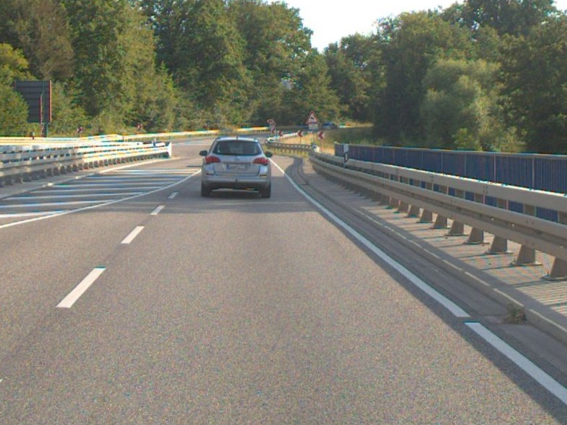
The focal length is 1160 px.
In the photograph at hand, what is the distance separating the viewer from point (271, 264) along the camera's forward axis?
14053 millimetres

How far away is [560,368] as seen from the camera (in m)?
7.90

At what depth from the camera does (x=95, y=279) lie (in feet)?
40.2

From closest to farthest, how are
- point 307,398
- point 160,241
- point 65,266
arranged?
1. point 307,398
2. point 65,266
3. point 160,241

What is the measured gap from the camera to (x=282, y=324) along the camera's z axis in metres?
9.60

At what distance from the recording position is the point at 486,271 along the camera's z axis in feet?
41.6

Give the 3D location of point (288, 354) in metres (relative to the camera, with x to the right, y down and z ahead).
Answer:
(0.04, 0.95, 8.26)

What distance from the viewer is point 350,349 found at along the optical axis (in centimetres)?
838

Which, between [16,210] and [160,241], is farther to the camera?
[16,210]

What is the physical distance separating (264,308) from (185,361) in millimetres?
2536

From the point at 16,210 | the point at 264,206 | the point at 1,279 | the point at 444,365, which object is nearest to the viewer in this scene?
the point at 444,365

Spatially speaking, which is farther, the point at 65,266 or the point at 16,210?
the point at 16,210

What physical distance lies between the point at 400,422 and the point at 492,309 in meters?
4.28

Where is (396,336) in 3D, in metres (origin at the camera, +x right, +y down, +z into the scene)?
(0.87, 0.91, 9.07)

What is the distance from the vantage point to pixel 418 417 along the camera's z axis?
6.41 m

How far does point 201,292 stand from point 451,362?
384 centimetres

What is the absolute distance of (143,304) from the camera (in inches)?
413

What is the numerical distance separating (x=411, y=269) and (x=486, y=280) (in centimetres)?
177

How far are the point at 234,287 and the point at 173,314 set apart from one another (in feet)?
6.00

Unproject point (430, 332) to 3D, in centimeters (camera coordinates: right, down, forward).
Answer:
(116, 90, 928)

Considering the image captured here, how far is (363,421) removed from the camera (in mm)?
6349

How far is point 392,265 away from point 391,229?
4.59 meters

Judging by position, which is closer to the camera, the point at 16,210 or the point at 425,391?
the point at 425,391
